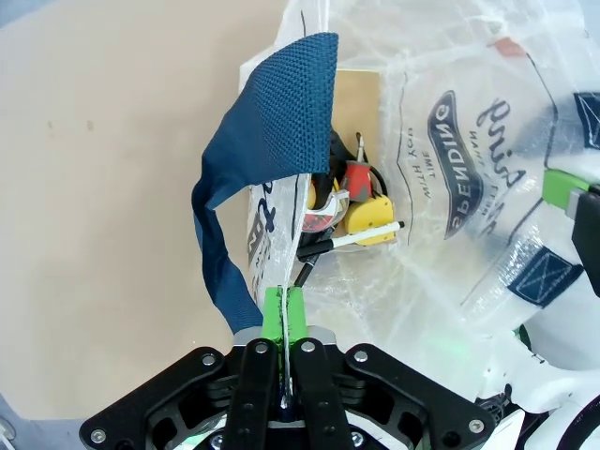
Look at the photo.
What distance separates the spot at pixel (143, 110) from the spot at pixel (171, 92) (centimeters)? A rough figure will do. Around 4 centimetres.
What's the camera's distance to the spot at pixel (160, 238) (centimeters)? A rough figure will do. Around 38 centimetres.
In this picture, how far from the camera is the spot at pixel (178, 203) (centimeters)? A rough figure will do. Around 37 centimetres.
